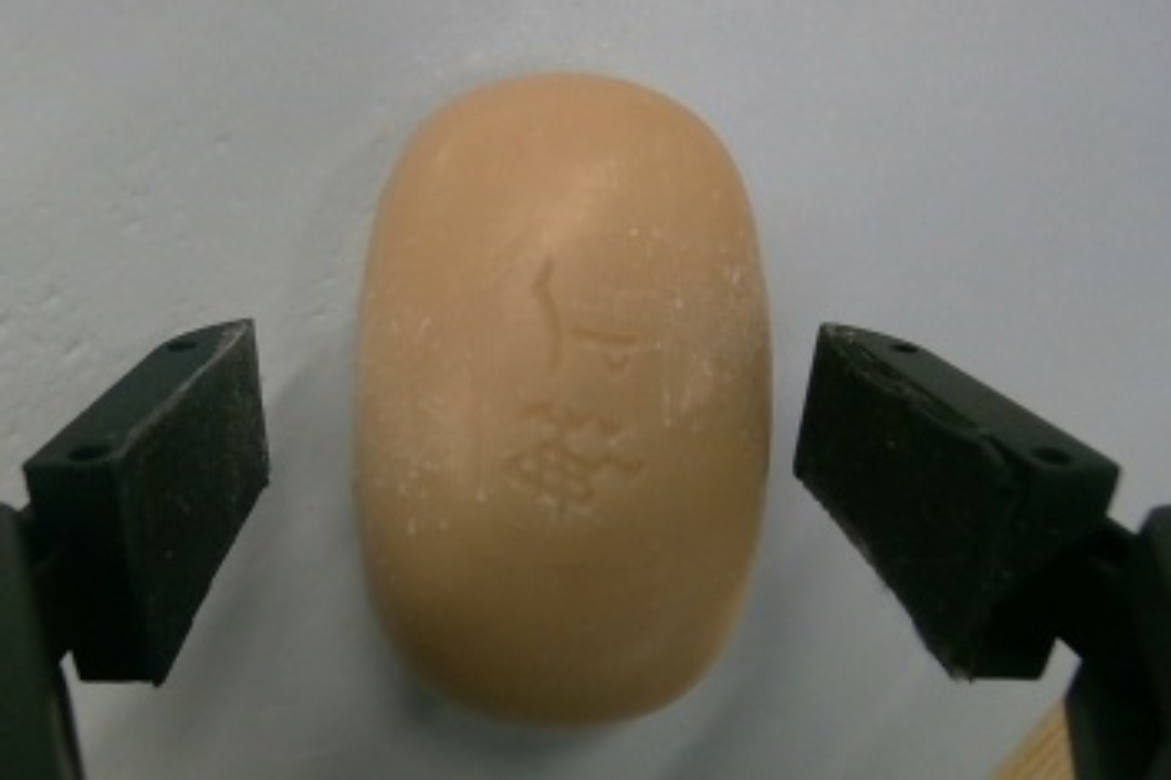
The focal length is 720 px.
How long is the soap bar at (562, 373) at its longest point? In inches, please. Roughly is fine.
4
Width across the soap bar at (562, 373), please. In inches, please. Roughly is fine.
2
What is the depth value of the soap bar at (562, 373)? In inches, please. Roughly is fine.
4
